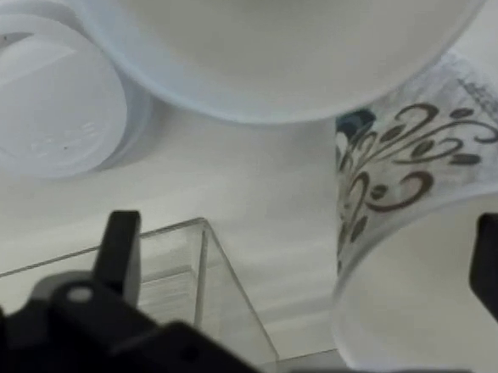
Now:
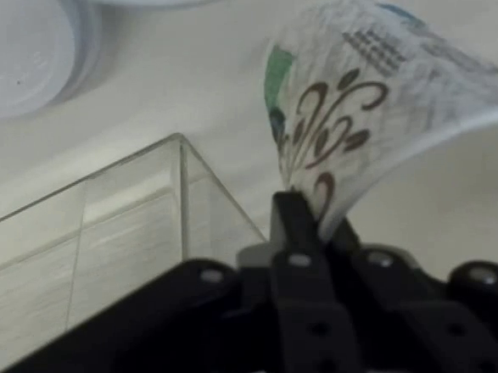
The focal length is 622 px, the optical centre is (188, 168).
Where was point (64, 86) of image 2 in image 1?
[107, 158]
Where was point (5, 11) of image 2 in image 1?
[68, 82]
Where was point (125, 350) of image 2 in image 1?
on the gripper
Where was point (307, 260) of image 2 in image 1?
on the gripper
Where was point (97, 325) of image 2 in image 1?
on the gripper
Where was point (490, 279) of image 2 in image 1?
on the gripper
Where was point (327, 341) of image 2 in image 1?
on the gripper
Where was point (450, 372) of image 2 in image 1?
on the gripper
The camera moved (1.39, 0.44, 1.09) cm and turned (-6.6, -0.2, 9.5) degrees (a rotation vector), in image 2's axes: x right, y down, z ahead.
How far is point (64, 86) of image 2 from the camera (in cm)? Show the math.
Match in image 1: (107, 158)
Lens distortion: small
With the camera's turn undone = (107, 158) rotated by (6.6, 0.2, -9.5) degrees = (102, 100)
Parallax in x = 102 − 64 = 38 px
Pixels from centre = 102 − 188 = -86 px
Depth = (focal length × move right − pixels from centre × move ahead) ÷ parallax = (622 × 1.39 − (-86) × 1.09) ÷ 38 = (864.58 − (-93.74)) ÷ 38 = 958.32 ÷ 38 = 25.2 cm
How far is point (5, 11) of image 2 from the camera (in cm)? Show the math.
Match in image 1: (68, 82)
Lens distortion: small
With the camera's turn undone = (68, 82) rotated by (6.6, 0.2, -9.5) degrees = (49, 29)
Parallax in x = 49 − 5 = 44 px
Pixels from centre = 49 − 188 = -139 px
Depth = (focal length × move right − pixels from centre × move ahead) ÷ parallax = (622 × 1.39 − (-139) × 1.09) ÷ 44 = (864.58 − (-151.51)) ÷ 44 = 1016.09 ÷ 44 = 23.1 cm
